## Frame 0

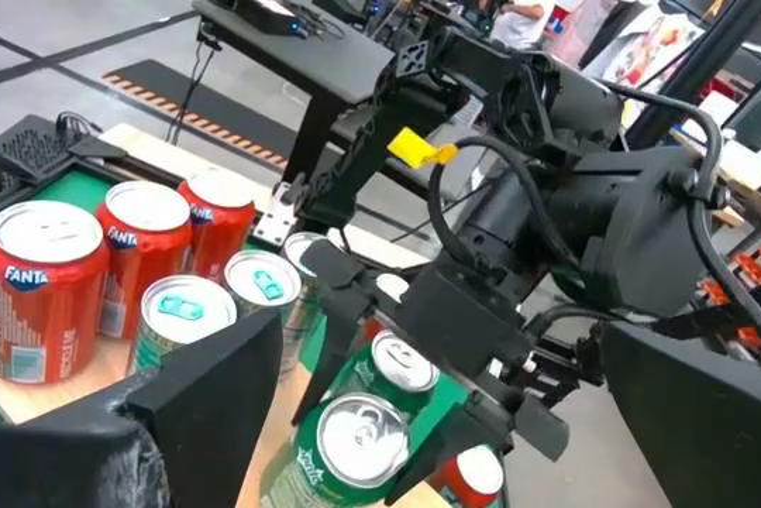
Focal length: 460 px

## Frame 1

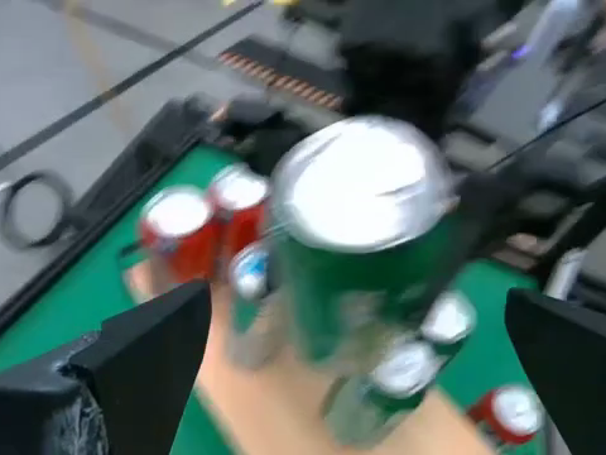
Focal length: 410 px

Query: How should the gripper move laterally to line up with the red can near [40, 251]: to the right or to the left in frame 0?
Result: left
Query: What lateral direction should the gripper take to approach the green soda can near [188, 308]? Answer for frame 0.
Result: left
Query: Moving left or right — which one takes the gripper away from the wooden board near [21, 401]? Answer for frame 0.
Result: right
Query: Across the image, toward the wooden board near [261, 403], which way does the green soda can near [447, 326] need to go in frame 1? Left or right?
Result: left
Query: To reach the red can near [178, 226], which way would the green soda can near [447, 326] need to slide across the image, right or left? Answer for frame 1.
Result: left
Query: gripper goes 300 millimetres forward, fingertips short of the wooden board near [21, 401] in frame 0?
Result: no
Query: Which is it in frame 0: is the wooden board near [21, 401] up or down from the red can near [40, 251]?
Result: down
